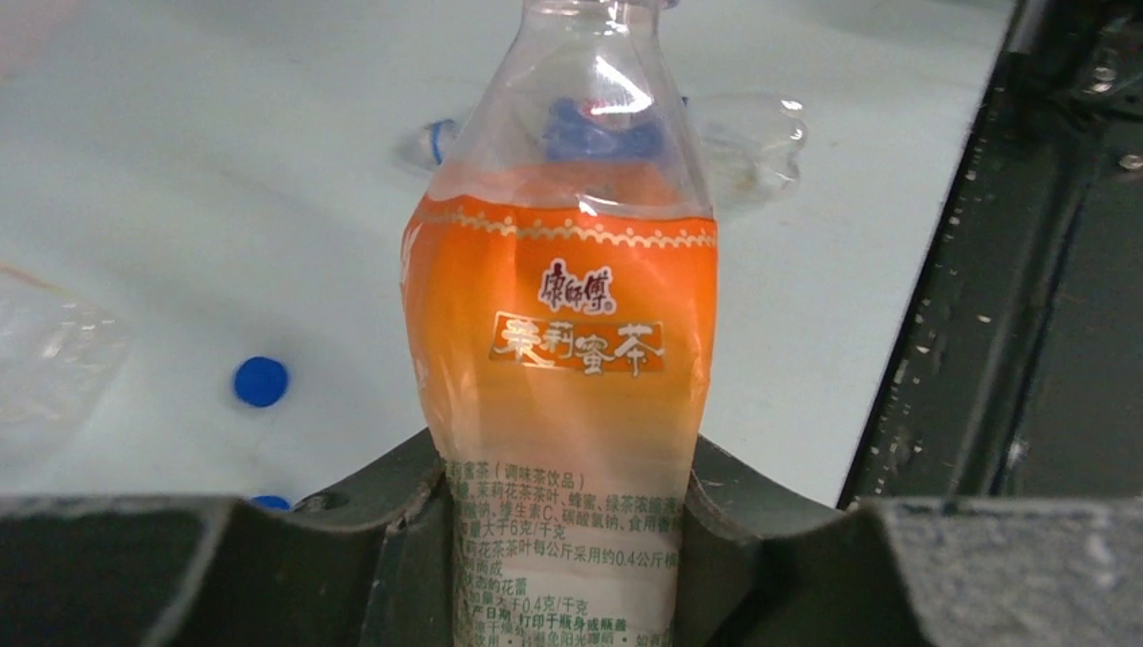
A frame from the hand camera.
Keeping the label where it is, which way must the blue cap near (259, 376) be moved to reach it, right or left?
Right
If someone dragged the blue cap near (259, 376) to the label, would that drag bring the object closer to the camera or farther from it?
Closer
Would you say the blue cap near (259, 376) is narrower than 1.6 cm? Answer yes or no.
No
